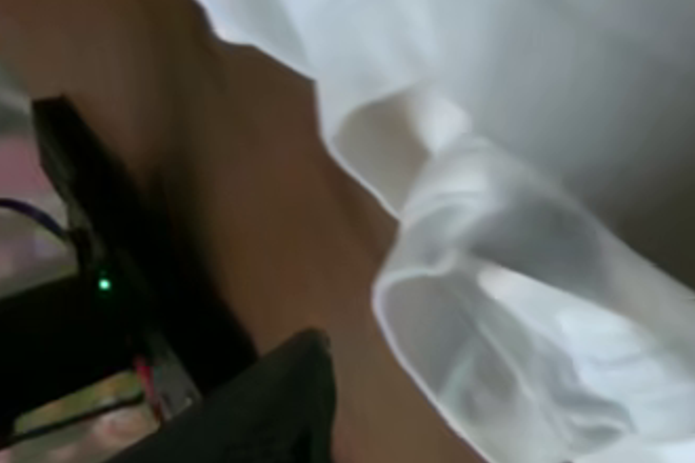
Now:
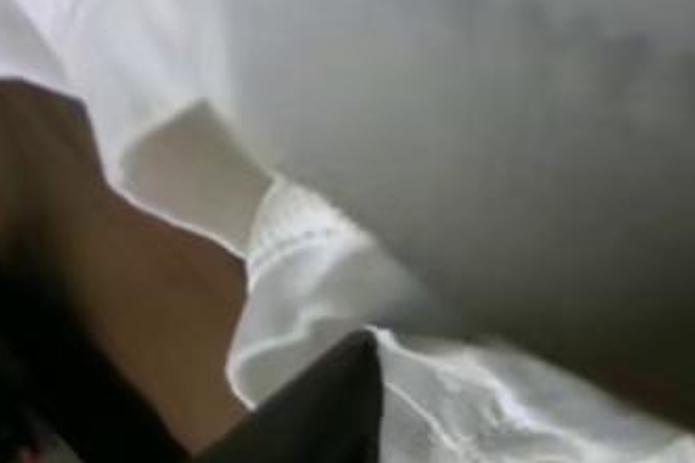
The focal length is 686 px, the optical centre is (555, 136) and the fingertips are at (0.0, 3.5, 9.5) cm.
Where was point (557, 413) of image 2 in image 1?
[630, 380]
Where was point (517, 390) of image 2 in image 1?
[599, 354]
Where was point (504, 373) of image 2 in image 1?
[590, 339]
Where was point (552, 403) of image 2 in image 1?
[628, 371]
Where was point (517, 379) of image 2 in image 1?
[600, 346]
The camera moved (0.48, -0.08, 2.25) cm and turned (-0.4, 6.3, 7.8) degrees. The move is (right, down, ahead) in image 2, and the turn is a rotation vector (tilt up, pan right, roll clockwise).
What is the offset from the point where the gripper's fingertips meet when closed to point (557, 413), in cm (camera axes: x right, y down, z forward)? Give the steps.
Match in image 1: (630, 380)
Lens distortion: small
Corrected for the turn = (630, 380) rotated by (0.4, -6.3, -7.8) degrees = (586, 365)
Shift in y = 365 - 413 = -48 px
Pixels from centre = 365 - 136 = 229 px
Depth = (focal length · move down - pixels from centre · move ahead) / shift = (686 · (-0.08) - 229 · 2.25) / (-48) = (-54.88 - 515.25) / (-48) = -570.13 / (-48) = 11.9 cm
Right of the camera = (x - centre x) · depth / focal length = (557 - 555) · 11.9 / 686 = 0.0 cm
Down from the camera = (y - centre y) · depth / focal length = (413 - 136) · 11.9 / 686 = 4.8 cm
From the fingertips = (right, down, depth) - fingertips = (0.0, 4.8, 11.9) - (0.0, 3.5, 9.5) = (0.0, 1.3, 2.4) cm
Between the fingers? no
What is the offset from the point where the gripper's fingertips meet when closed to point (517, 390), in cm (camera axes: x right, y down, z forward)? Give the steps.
Match in image 1: (599, 354)
Lens distortion: small
Corrected for the turn = (599, 354) rotated by (0.4, -6.3, -7.8) degrees = (552, 345)
Shift in y = 345 - 390 = -45 px
Pixels from centre = 345 - 136 = 209 px
Depth = (focal length · move down - pixels from centre · move ahead) / shift = (686 · (-0.08) - 209 · 2.25) / (-45) = (-54.88 - 470.25) / (-45) = -525.13 / (-45) = 11.7 cm
Right of the camera = (x - centre x) · depth / focal length = (517 - 555) · 11.7 / 686 = -0.6 cm
Down from the camera = (y - centre y) · depth / focal length = (390 - 136) · 11.7 / 686 = 4.3 cm
From the fingertips = (right, down, depth) - fingertips = (-0.6, 4.3, 11.7) - (0.0, 3.5, 9.5) = (-0.6, 0.8, 2.2) cm
Between the fingers? no
